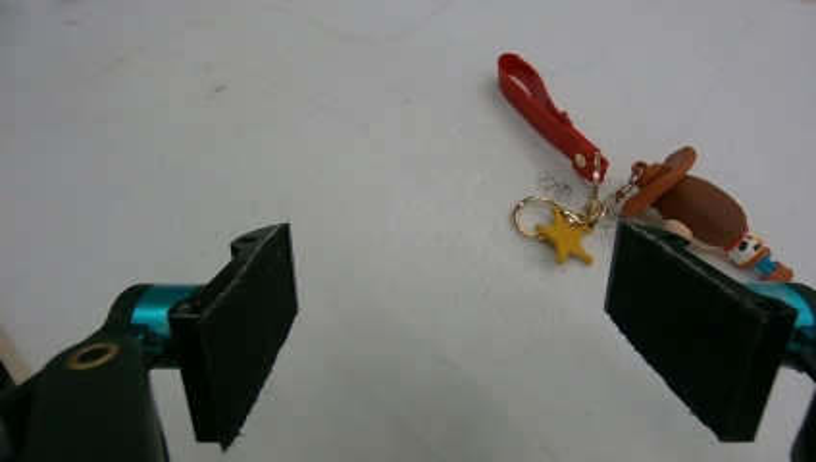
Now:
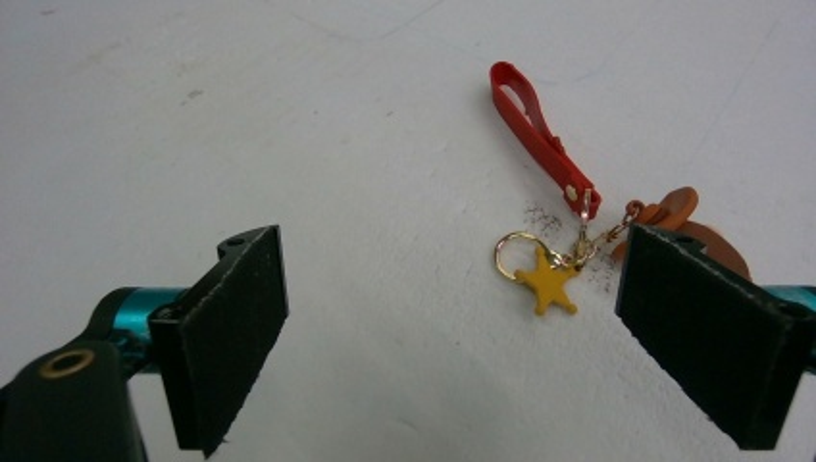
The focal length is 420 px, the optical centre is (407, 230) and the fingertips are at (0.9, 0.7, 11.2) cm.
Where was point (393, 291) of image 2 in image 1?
[422, 251]
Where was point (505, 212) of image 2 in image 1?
[520, 181]
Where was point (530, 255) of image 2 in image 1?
[546, 215]
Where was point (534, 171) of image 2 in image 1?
[543, 147]
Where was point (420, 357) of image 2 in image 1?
[452, 305]
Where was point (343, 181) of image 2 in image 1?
[367, 159]
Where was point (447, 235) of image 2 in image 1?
[468, 202]
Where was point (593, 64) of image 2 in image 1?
[590, 56]
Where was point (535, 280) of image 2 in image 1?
[555, 233]
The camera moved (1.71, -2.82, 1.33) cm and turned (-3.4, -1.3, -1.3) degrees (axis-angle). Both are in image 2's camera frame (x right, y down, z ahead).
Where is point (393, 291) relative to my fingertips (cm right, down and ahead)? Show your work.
In image 1: (422, 251)
Lens distortion: small
With the camera's turn undone = (422, 251) rotated by (3.4, 1.3, 1.3) degrees = (431, 227)
Parallax in y = 227 - 291 = -64 px
Pixels from centre = 227 - 230 = -3 px
Depth = (focal length × move down - pixels from centre × move ahead) / parallax = (420 × (-2.82) - (-3) × 1.33) / (-64) = (-1184.4 - (-3.99)) / (-64) = -1180.41 / (-64) = 18.4 cm
Right of the camera = (x - centre x) × depth / focal length = (393 - 407) × 18.4 / 420 = -0.6 cm
Down from the camera = (y - centre y) × depth / focal length = (291 - 230) × 18.4 / 420 = 2.7 cm
Offset = (right, down, depth) - fingertips = (-0.6, 2.7, 18.4) - (0.9, 0.7, 11.2) = (-1.5, 2.0, 7.2) cm
Would the fingertips close on that exact spot? no
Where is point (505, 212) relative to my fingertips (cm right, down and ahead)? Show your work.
In image 1: (520, 181)
Lens distortion: small
With the camera's turn undone = (520, 181) rotated by (3.4, 1.3, 1.3) degrees = (533, 158)
Parallax in y = 158 - 212 = -54 px
Pixels from centre = 158 - 230 = -72 px
Depth = (focal length × move down - pixels from centre × move ahead) / parallax = (420 × (-2.82) - (-72) × 1.33) / (-54) = (-1184.4 - (-95.76)) / (-54) = -1088.64 / (-54) = 20.2 cm
Right of the camera = (x - centre x) × depth / focal length = (505 - 407) × 20.2 / 420 = 4.7 cm
Down from the camera = (y - centre y) × depth / focal length = (212 - 230) × 20.2 / 420 = -0.9 cm
Offset = (right, down, depth) - fingertips = (4.7, -0.9, 20.2) - (0.9, 0.7, 11.2) = (3.8, -1.6, 9.0) cm
Would the fingertips close on that exact spot? no
